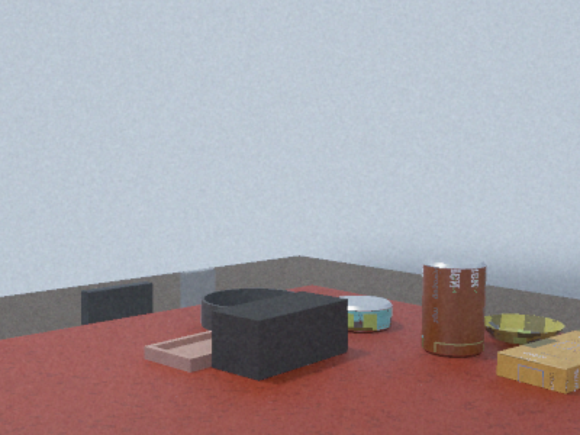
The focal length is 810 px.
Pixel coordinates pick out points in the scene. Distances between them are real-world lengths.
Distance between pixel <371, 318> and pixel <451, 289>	6.0 in
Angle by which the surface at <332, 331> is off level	90°
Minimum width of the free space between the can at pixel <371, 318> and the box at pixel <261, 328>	2.9 in
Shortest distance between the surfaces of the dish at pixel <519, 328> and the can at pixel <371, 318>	4.5 in
